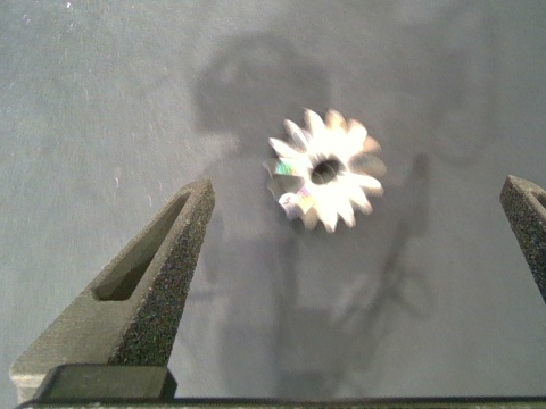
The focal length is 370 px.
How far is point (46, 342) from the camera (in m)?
0.067
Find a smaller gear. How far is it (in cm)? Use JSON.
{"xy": [324, 170], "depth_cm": 16.8}
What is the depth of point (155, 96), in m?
0.165
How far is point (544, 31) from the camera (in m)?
0.185
